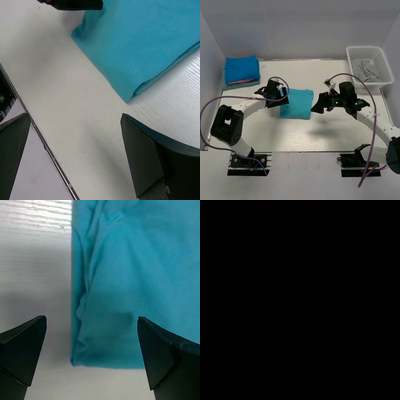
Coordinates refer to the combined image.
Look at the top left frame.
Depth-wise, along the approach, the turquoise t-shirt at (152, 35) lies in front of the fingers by 14.5 cm.
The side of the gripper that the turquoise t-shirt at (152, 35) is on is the right.
